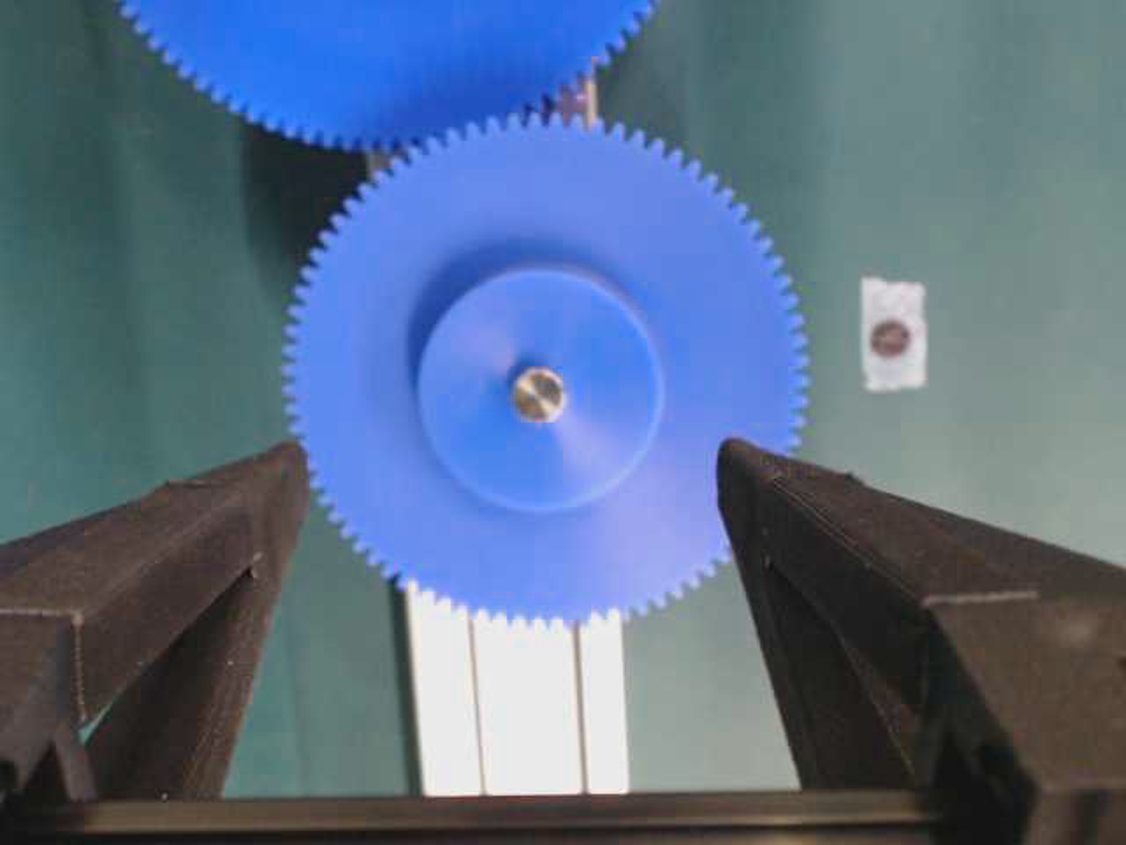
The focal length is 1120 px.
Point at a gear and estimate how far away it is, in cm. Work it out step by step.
Location: (541, 317)
Edge pixels: (513, 616), (580, 125)
Span in the image = √((580 - 513)² + (616 - 125)²) = 496 px
Real span ≈ 11.6 cm
Depth = focal length × real span / span in the image = 1120 × 11.6 / 496 = 26.2 cm
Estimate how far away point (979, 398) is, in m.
0.330
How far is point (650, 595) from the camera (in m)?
0.270
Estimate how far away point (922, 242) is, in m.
0.321
